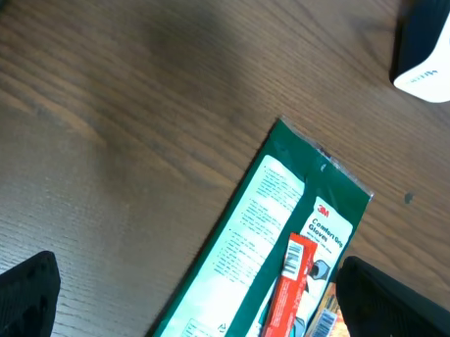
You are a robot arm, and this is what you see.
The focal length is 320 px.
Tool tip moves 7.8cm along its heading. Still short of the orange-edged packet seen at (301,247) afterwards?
Yes.
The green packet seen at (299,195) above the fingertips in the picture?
Yes.
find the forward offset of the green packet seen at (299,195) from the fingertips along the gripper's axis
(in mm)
Approximately 195mm.
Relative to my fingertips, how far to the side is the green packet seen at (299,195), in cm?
Probably 9.7cm right.
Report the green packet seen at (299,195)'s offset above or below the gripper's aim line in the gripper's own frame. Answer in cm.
The gripper should go 9.5cm down.
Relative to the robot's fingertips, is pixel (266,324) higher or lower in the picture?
In the picture, pixel (266,324) appears lower than the robot's fingertips.
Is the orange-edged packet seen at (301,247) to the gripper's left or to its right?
That's right.
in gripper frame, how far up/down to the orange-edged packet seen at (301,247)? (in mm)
It's 134mm down in the gripper's frame.
